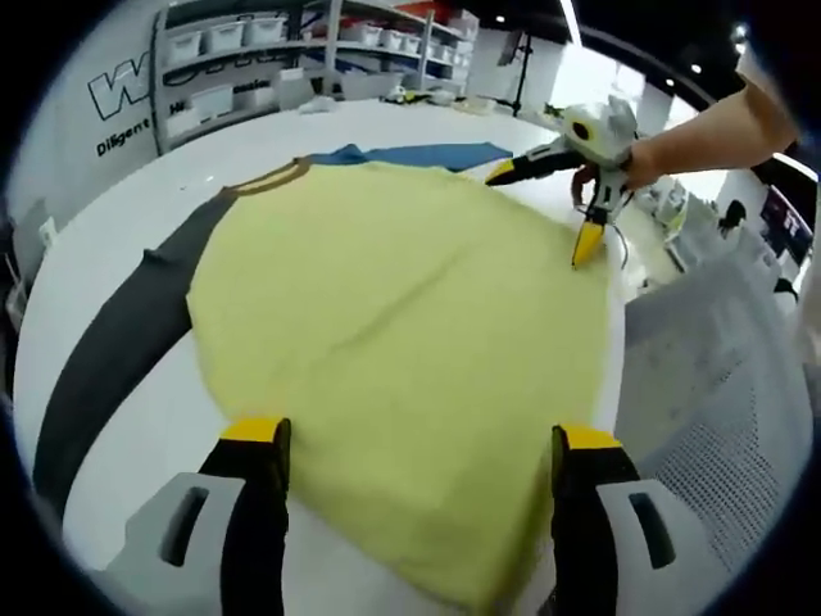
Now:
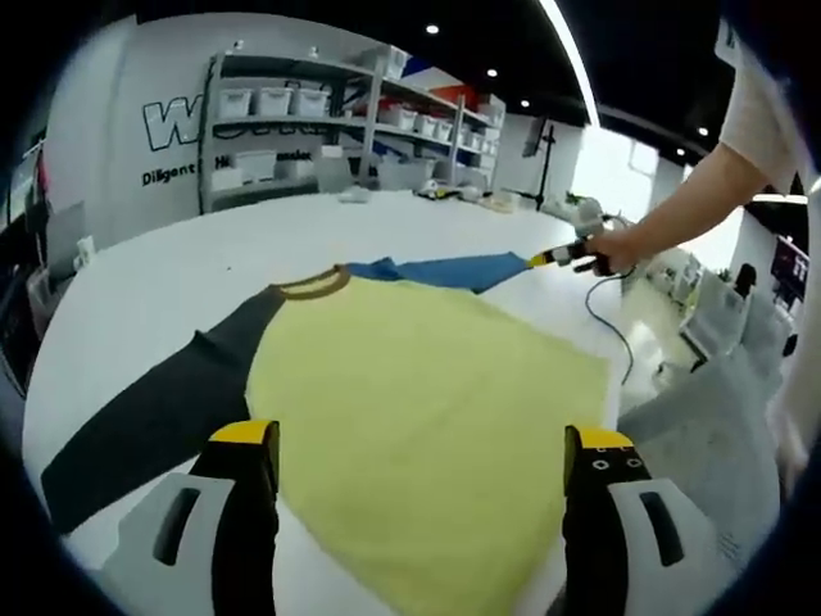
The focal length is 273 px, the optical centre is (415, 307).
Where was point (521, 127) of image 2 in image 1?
[496, 41]
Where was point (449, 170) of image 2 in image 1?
[418, 80]
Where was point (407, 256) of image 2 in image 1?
[373, 145]
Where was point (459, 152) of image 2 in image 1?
[429, 64]
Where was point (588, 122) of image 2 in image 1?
[569, 40]
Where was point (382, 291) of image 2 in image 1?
[346, 175]
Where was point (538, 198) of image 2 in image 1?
[514, 105]
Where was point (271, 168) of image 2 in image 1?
[228, 102]
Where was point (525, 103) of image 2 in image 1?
[500, 18]
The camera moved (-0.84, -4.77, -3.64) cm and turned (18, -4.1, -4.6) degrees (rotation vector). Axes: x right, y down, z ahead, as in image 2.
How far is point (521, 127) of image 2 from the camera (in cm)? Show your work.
Same point in image 1: (496, 41)
Lens distortion: too large to triangulate
Estimated depth ≈ 464.7 cm
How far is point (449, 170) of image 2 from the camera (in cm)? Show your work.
Same point in image 1: (418, 80)
Lens distortion: too large to triangulate
Estimated depth ≈ 337.2 cm
